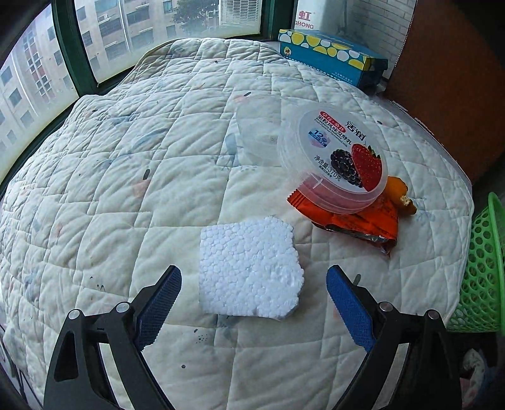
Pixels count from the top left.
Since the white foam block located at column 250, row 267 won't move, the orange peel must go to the left in the image to meet it.
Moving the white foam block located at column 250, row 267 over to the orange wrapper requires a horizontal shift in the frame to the right.
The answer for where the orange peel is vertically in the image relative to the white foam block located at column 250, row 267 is up.
